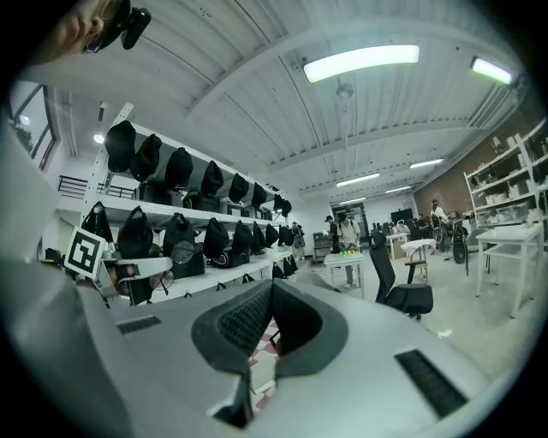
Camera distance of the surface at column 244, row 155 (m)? 2.365m
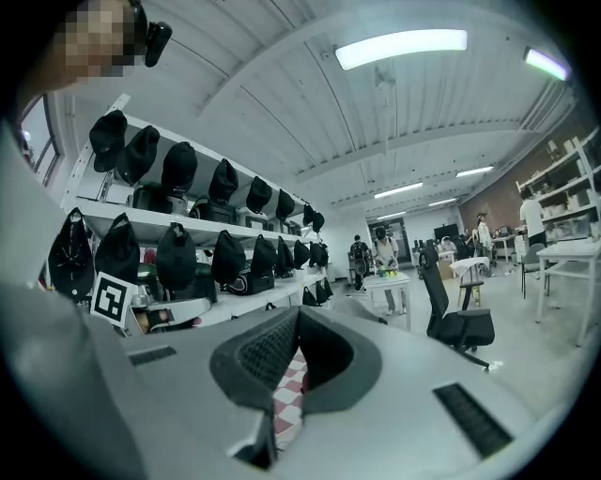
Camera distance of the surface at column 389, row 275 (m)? 1.952m
